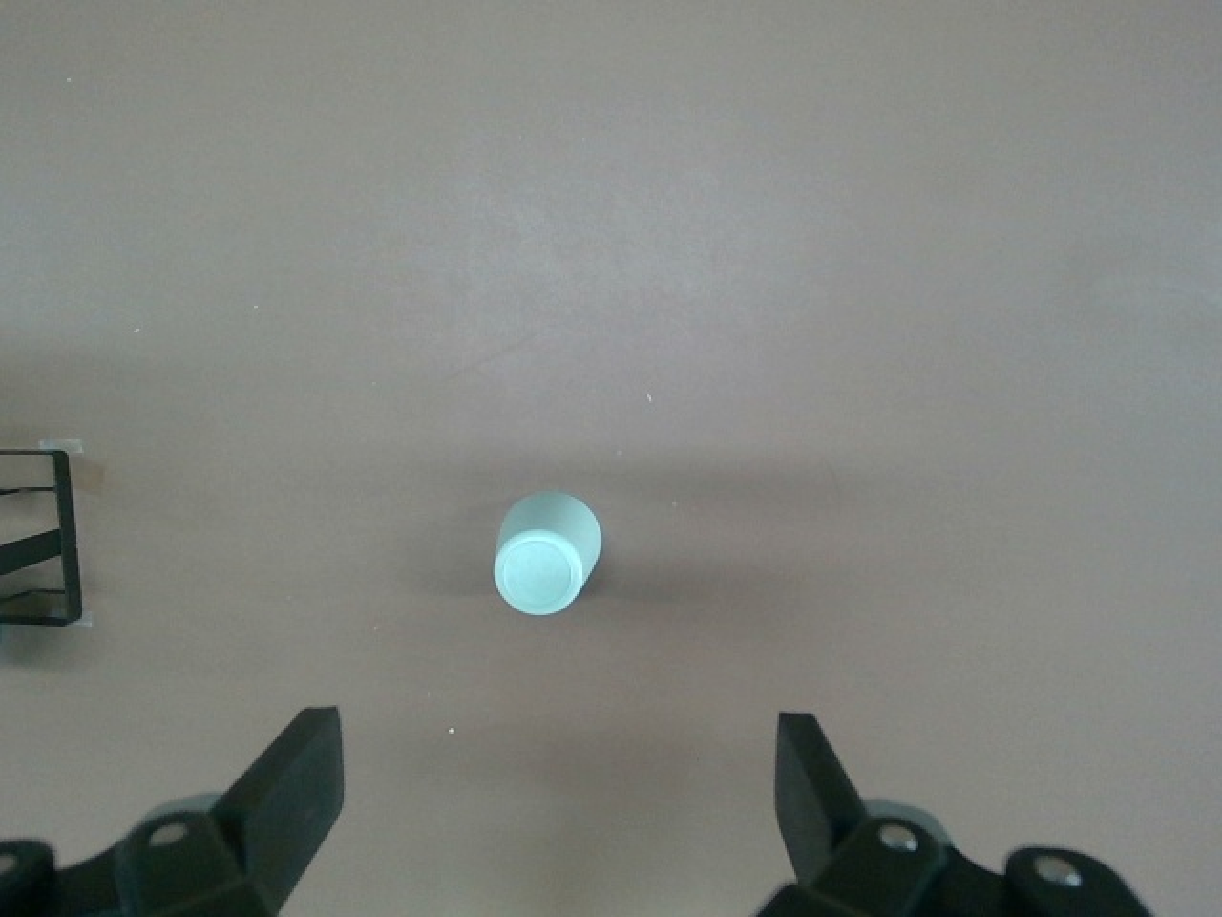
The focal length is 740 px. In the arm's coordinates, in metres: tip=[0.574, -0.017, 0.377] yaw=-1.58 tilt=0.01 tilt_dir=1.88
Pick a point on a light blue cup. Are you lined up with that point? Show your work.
Light blue cup: at (548, 545)
Going straight down, the gripper lands at: (601, 480)
Offset right in the image: about -0.032 m
Offset up in the image: about -0.028 m
Image right, in the arm's axes = (cos(yaw), sin(yaw)) = (cos(-1.58), sin(-1.58)) = (-0.009, -1.000)
Image up, in the arm's axes = (-sin(yaw), cos(yaw)) = (1.000, -0.009)
Move = offset right * image right + offset up * image up = -0.032 * (-0.009, -1.000) + (-0.028) * (1.000, -0.009) = (-0.028, 0.032) m
New position = tip + move = (0.574, -0.017) + (-0.028, 0.032) = (0.546, 0.015) m
Distance to move = sqrt((-0.028)^2 + 0.032^2) = 0.043 m
Lined up (within 0.02 m)? 0.043 >= 0.02, so no
